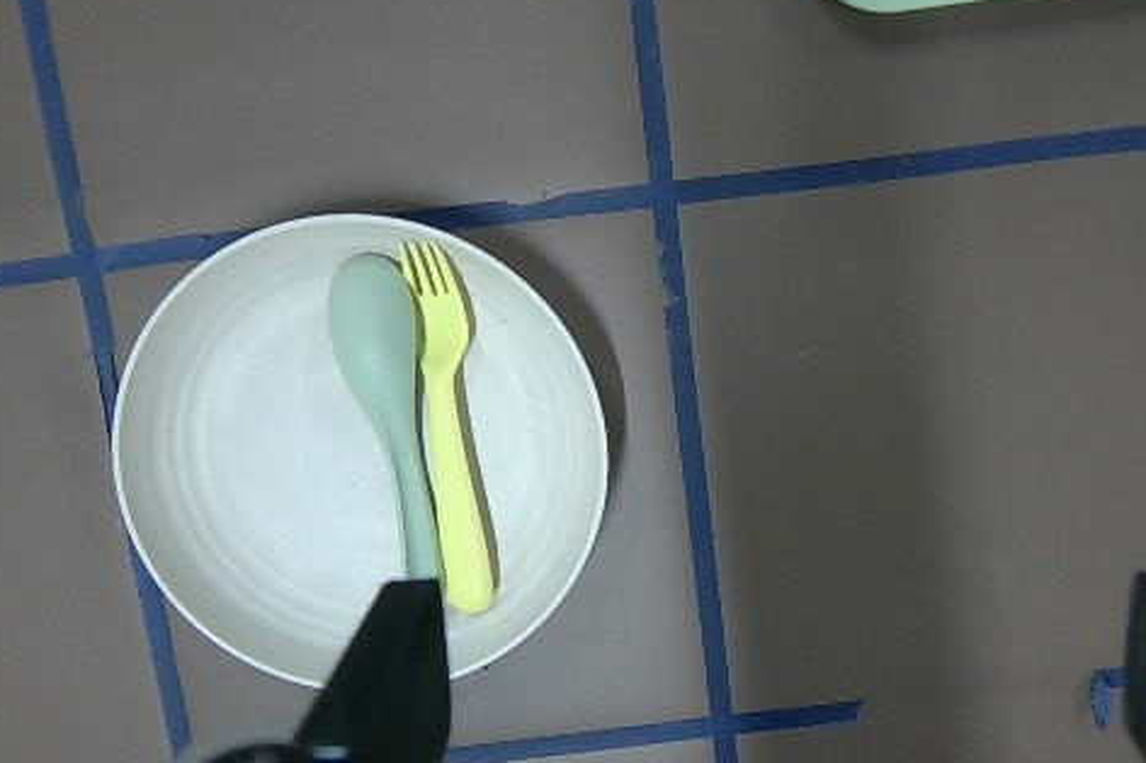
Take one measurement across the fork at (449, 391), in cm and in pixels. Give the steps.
Physical size ~ 15.4 cm
Opposite edges: (429, 243), (479, 611)
Size in pixels = sqrt((479 - 429)**2 + (611 - 243)**2) = 371 px
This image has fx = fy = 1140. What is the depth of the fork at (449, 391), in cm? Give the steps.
Depth = focal length * physical size / size in pixels = 1140 * 15.4 / 371 = 47.3 cm
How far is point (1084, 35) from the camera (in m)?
0.461
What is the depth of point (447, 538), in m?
0.472
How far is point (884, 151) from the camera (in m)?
0.467
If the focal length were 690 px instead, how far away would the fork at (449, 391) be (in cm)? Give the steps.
Depth = focal length * physical size / size in pixels = 690 * 15.4 / 371 = 28.6 cm
